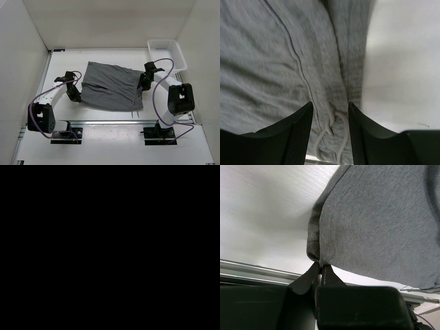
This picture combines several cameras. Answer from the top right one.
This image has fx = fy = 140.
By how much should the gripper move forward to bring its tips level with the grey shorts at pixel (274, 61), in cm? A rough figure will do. ~6 cm.
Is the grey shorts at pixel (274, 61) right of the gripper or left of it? Left.
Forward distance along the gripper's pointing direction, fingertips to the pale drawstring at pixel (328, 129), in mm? ~7 mm.
